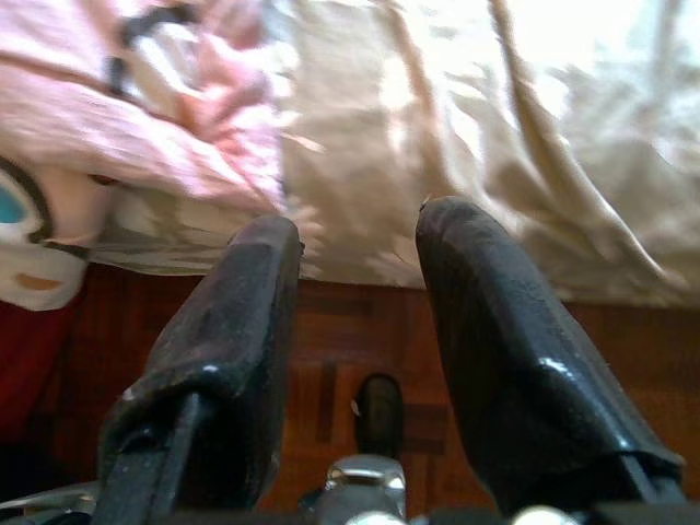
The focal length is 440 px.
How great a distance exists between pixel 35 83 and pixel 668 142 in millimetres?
396

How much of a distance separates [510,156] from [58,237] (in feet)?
1.06

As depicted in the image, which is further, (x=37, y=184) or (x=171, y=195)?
(x=171, y=195)

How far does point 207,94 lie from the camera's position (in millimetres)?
280

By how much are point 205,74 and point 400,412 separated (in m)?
0.62

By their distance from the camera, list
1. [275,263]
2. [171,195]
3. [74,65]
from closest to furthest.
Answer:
[275,263] < [74,65] < [171,195]

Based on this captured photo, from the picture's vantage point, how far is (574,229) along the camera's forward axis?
334 millimetres

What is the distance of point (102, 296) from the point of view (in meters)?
0.85

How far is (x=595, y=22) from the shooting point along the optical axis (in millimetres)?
290

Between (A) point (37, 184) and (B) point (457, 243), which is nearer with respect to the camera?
(B) point (457, 243)

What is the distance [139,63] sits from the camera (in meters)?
0.26

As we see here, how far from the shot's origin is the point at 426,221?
9.4 cm

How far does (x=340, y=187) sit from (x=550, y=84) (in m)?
0.16

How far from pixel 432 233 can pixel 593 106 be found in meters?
0.27

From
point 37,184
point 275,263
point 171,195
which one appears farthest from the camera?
point 171,195

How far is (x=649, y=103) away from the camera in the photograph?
29.3 cm

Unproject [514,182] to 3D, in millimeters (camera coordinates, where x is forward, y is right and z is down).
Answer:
(308, 121, -54)

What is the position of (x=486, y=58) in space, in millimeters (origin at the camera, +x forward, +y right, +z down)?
(293, 96, -134)

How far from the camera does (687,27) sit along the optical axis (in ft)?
0.95

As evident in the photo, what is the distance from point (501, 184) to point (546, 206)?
0.126ft

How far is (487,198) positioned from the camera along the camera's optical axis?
0.31 m

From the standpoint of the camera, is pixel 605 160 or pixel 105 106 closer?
pixel 105 106

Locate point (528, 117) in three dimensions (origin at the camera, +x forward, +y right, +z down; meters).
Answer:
(0.293, 0.125, -0.095)
